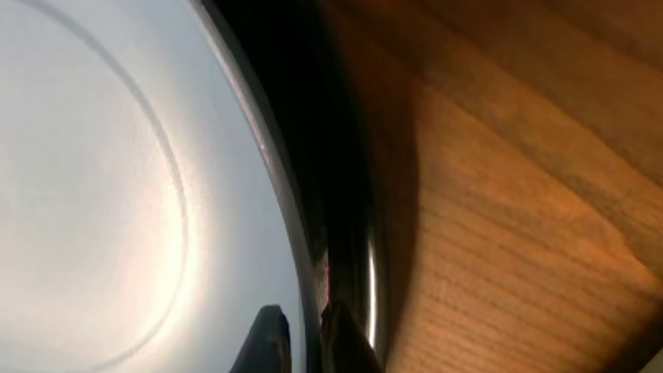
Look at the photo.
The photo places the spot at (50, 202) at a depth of 15.7 centimetres.
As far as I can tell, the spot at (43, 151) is 15.2 centimetres from the camera.
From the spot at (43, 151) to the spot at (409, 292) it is 11.5 centimetres.
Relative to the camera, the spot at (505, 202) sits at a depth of 14.9 centimetres.
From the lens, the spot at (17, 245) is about 16.2 centimetres away.
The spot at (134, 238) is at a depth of 15.8 centimetres.
